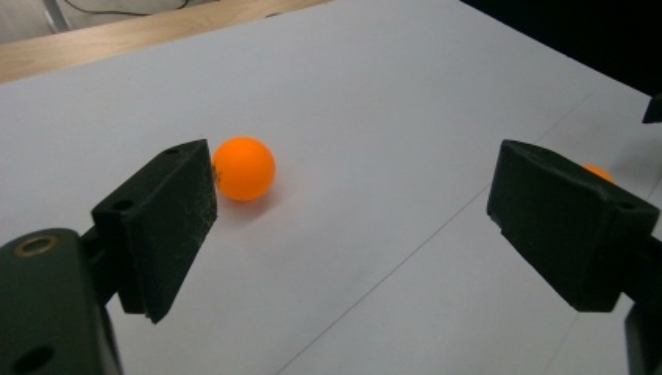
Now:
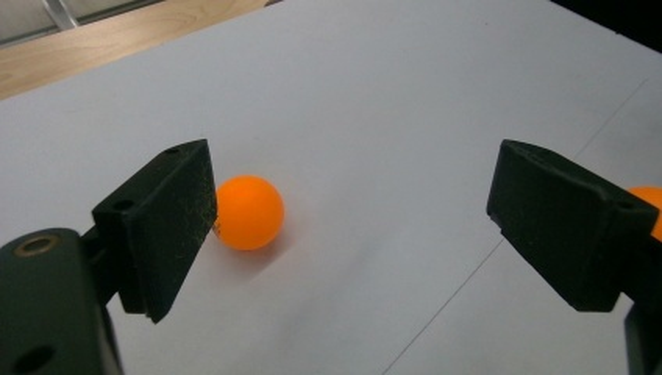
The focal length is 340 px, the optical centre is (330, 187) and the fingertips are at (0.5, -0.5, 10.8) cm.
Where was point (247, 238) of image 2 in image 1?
[242, 189]
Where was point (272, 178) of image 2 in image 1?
[265, 141]
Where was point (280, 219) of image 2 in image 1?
[272, 175]
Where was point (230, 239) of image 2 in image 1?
[227, 190]
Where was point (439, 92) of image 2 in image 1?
[417, 94]
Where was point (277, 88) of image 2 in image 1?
[273, 80]
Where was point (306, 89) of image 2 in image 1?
[300, 83]
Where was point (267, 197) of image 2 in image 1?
[261, 156]
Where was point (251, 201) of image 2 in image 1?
[246, 159]
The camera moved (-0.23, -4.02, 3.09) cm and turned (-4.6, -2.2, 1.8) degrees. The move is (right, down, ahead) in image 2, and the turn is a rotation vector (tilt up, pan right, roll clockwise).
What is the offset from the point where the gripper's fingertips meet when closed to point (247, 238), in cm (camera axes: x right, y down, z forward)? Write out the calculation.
In image 1: (242, 189)
Lens distortion: small
Without the rotation = (242, 189) rotated by (4.6, 2.2, -1.8) degrees = (255, 164)
Shift in y = 164 - 238 = -74 px
Pixels from centre = 164 - 187 = -23 px
Depth = (focal length × move down - pixels from centre × move ahead) / shift = (340 × (-4.02) - (-23) × 3.09) / (-74) = (-1366.8 - (-71.07)) / (-74) = -1295.73 / (-74) = 17.5 cm
Right of the camera = (x - centre x) × depth / focal length = (247 - 330) × 17.5 / 340 = -4.3 cm
Down from the camera = (y - centre y) × depth / focal length = (238 - 187) × 17.5 / 340 = 2.6 cm
Offset = (right, down, depth) - fingertips = (-4.3, 2.6, 17.5) - (0.5, -0.5, 10.8) = (-4.8, 3.1, 6.7) cm
Between the fingers? no
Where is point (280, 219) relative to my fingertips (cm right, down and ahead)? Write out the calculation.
In image 1: (272, 175)
Lens distortion: small
Without the rotation = (272, 175) rotated by (4.6, 2.2, -1.8) degrees = (284, 149)
Shift in y = 149 - 219 = -70 px
Pixels from centre = 149 - 187 = -38 px
Depth = (focal length × move down - pixels from centre × move ahead) / shift = (340 × (-4.02) - (-38) × 3.09) / (-70) = (-1366.8 - (-117.42)) / (-70) = -1249.38 / (-70) = 17.8 cm
Right of the camera = (x - centre x) × depth / focal length = (280 - 330) × 17.8 / 340 = -2.6 cm
Down from the camera = (y - centre y) × depth / focal length = (219 - 187) × 17.8 / 340 = 1.7 cm
Offset = (right, down, depth) - fingertips = (-2.6, 1.7, 17.8) - (0.5, -0.5, 10.8) = (-3.1, 2.2, 7.0) cm
Between the fingers? no
